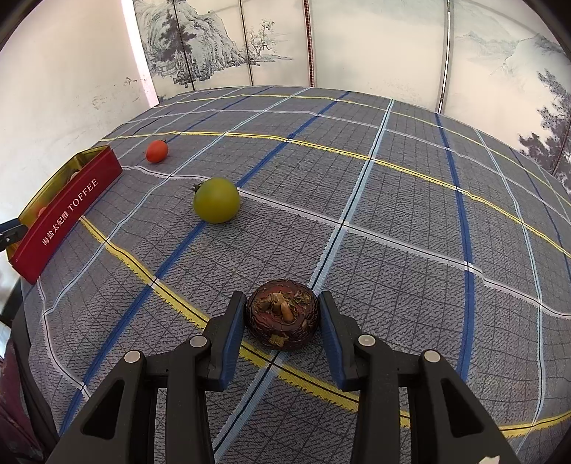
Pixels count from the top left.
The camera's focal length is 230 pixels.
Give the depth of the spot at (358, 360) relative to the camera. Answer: 2.6 in.
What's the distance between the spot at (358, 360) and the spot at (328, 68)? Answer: 35.8 in.
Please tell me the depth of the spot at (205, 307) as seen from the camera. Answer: 5.1 in.
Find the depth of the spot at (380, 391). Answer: 1.9 in.
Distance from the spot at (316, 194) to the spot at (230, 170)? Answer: 3.8 in.
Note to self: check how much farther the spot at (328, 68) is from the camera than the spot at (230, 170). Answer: 17.6 in.
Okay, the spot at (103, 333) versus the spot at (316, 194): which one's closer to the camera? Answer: The spot at (103, 333).
